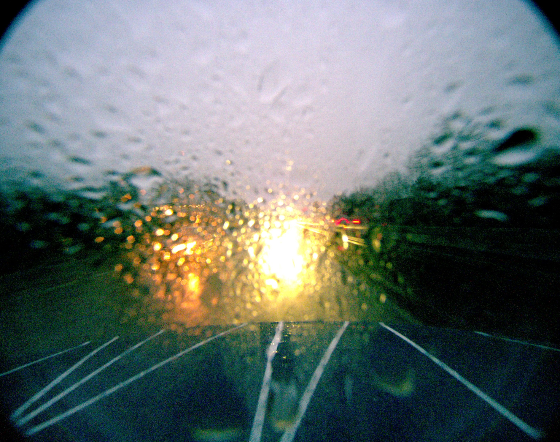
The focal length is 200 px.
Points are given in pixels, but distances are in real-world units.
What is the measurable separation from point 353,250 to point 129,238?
2163 centimetres

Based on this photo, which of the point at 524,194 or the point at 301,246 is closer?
the point at 301,246

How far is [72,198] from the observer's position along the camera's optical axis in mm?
16414

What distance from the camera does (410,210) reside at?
112 feet

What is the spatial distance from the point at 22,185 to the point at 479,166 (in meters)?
40.8

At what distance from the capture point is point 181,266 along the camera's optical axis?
779cm

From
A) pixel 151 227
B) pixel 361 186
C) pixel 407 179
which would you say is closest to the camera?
pixel 151 227

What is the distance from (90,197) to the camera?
1871cm

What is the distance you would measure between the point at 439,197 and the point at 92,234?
144ft

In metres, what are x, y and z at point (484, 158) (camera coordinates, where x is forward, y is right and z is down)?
(21.76, 22.52, -7.11)

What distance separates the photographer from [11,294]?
5.14 m

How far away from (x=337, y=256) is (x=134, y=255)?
1118 centimetres

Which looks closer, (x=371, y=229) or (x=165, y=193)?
(x=371, y=229)

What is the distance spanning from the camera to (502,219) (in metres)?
18.0

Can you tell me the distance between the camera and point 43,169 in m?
12.5

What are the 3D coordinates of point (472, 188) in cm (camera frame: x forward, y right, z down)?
(2291, 2233, -400)

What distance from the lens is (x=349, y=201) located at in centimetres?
6442

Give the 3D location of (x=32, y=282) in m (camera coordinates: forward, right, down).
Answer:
(6.15, -7.77, 1.86)

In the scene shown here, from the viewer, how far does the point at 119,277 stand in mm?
6451

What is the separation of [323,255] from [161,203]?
124ft

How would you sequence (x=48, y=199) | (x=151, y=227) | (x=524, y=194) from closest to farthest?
1. (x=48, y=199)
2. (x=524, y=194)
3. (x=151, y=227)

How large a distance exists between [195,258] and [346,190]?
76565 millimetres

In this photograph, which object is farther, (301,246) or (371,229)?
(301,246)
